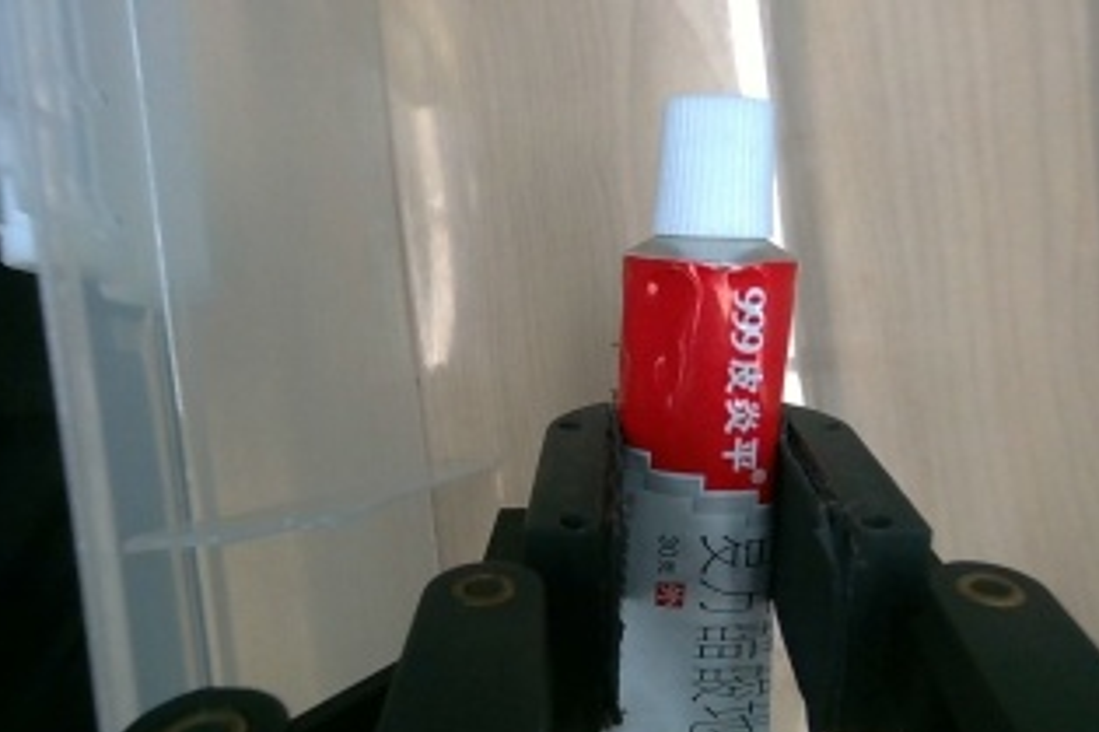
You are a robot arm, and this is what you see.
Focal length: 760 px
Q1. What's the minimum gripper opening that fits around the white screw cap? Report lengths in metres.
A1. 0.014 m

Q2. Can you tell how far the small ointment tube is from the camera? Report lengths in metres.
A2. 0.092 m

